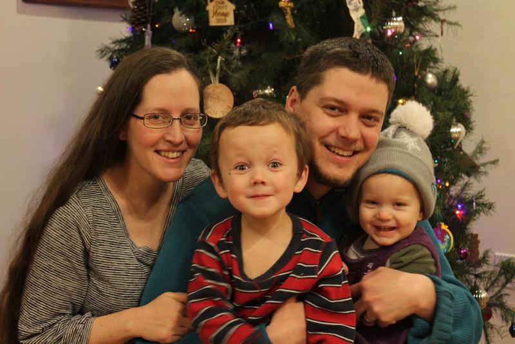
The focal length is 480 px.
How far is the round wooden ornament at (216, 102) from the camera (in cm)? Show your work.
Edge pixels: (218, 82), (218, 118)
Real size ≈ 15.3 cm
Apparent size = 118 − 82 = 36 px
Depth = focal length × real size / apparent size = 480 × 15.3 / 36 = 204.0 cm
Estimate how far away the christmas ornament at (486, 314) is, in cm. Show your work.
Edge pixels: (487, 306), (487, 321)
Real size ≈ 7.7 cm
Apparent size = 321 − 306 = 15 px
Depth = focal length × real size / apparent size = 480 × 7.7 / 15 = 246.4 cm
